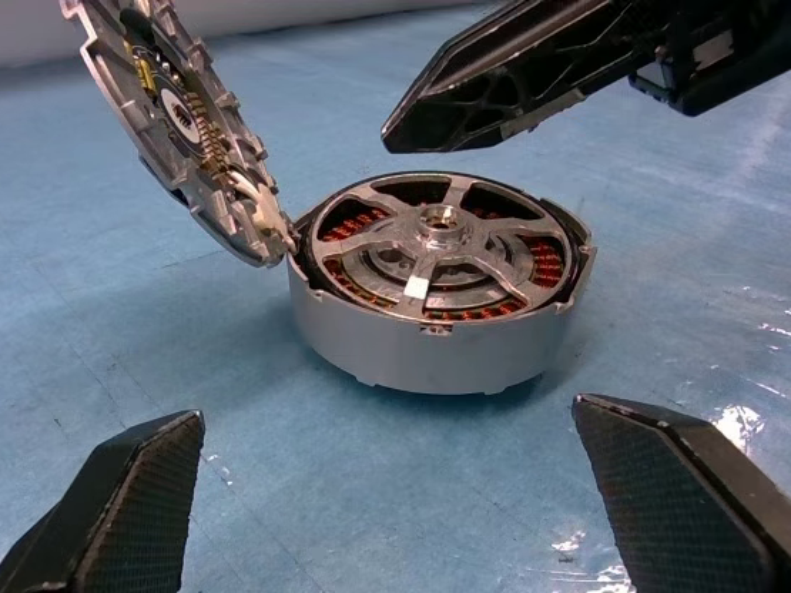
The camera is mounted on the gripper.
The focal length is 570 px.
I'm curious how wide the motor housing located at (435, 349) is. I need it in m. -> It measures about 0.081 m.
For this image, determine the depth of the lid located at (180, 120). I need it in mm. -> I'd estimate 145 mm.
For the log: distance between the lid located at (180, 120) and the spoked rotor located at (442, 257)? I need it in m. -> 0.081 m or so.
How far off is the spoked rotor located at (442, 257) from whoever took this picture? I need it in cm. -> It's 16.4 cm away.
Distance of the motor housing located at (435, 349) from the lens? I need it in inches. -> 5.7 in, roughly.
